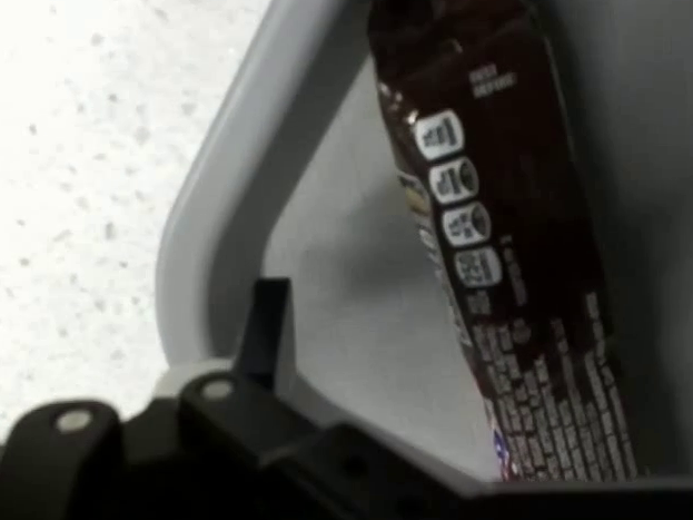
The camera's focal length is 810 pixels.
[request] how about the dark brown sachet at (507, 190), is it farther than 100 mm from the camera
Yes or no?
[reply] yes
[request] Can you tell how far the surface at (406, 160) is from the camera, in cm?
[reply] Around 14 cm.
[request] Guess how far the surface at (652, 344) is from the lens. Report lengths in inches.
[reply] 7 in.
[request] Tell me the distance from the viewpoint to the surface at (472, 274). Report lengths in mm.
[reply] It's roughly 147 mm from the lens.
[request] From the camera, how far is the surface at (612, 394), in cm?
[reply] It's roughly 16 cm from the lens.
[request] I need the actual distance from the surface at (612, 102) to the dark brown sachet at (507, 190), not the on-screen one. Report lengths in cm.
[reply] Looks like 4 cm.
